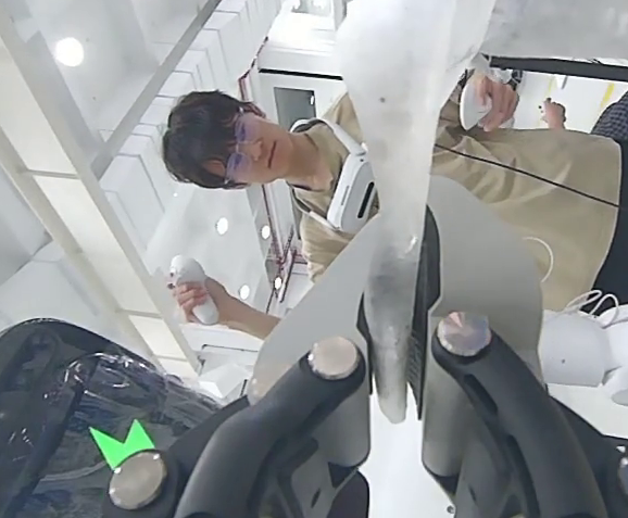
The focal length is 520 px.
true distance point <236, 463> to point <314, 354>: 2.0 cm
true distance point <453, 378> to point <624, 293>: 107.7 cm
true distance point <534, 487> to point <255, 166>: 107.0 cm
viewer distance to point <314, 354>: 8.9 cm
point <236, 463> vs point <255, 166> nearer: Point <236, 463>
